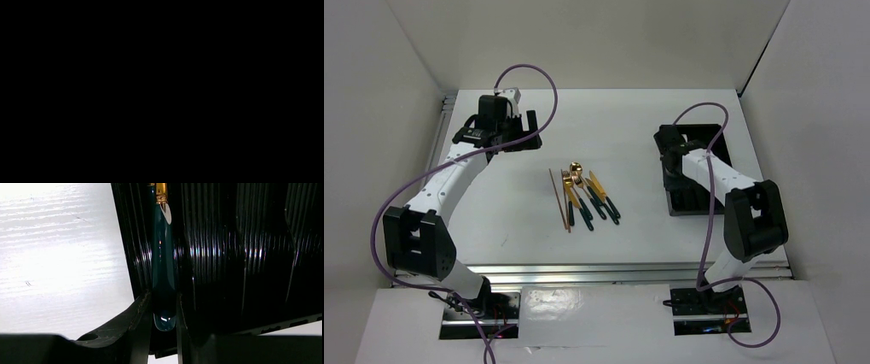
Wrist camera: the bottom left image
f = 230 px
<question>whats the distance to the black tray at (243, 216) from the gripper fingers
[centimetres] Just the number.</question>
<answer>9.3</answer>
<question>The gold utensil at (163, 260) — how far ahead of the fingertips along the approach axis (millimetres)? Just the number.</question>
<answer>8</answer>
